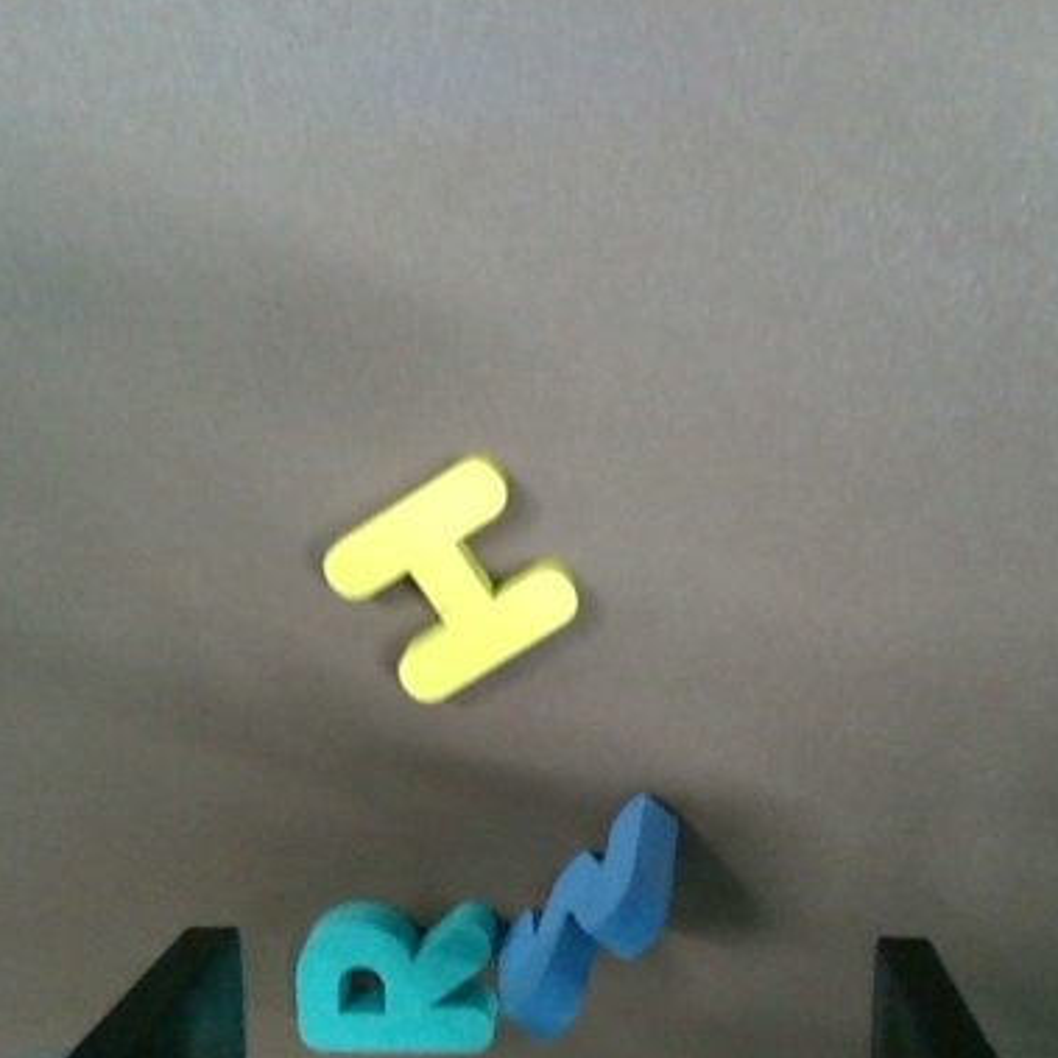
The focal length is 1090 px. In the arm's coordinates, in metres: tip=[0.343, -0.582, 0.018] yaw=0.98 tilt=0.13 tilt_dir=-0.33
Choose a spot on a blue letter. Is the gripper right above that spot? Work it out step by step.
Blue letter: at (590, 914)
Where the gripper would land: (561, 983)
Gap right in the picture ≈ 0.004 m
Gap up in the picture ≈ 0.011 m
Picture right, in the arm's axes = (cos(yaw), sin(yaw)) = (cos(0.98), sin(0.98)) = (0.557, 0.830)
Picture up, in the arm's axes = (-sin(yaw), cos(yaw)) = (-0.830, 0.557)
Move = gap right * picture right + gap up * picture up = 0.004 * (0.557, 0.830) + 0.011 * (-0.830, 0.557) = (-0.007, 0.009) m
Target = tip + move = (0.343, -0.582) + (-0.007, 0.009) = (0.336, -0.573) m
Length of the move = sqrt((-0.007)^2 + 0.009^2) = 0.011 m
Lined up (within 0.02 m)? 0.011 < 0.02, so yes
